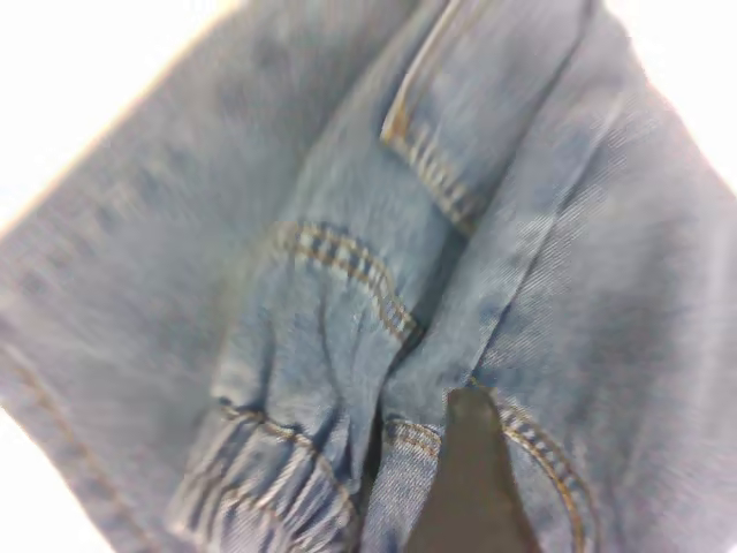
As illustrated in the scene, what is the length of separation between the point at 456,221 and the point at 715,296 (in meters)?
0.089

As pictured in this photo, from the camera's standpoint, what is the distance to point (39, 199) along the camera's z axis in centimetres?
26.0

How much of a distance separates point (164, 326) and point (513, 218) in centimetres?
13.7

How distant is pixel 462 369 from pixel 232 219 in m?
0.103

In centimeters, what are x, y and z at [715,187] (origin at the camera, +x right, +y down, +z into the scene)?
(11.3, -3.3, 23.7)

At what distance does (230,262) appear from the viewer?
0.268 metres

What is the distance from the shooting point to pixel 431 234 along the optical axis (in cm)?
24.3

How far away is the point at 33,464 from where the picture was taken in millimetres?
281

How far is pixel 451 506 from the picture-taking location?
8.8cm

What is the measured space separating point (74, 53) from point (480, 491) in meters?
0.234

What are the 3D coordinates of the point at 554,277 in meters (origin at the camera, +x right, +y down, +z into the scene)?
(0.061, -0.003, 0.241)

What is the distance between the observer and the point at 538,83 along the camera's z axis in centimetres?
23.1

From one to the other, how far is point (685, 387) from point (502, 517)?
173mm

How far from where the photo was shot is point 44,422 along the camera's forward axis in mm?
272

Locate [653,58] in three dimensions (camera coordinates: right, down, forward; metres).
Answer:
(0.101, -0.082, 0.259)

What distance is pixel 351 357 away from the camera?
24.8cm

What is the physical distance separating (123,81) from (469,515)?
0.737ft

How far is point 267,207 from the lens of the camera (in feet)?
0.869
